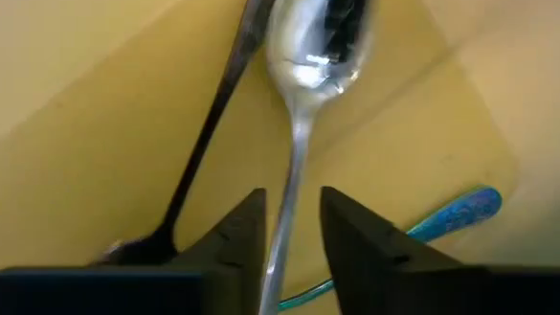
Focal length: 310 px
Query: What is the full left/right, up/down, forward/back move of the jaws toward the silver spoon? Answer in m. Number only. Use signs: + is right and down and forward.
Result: [+0.010, -0.053, +0.027]
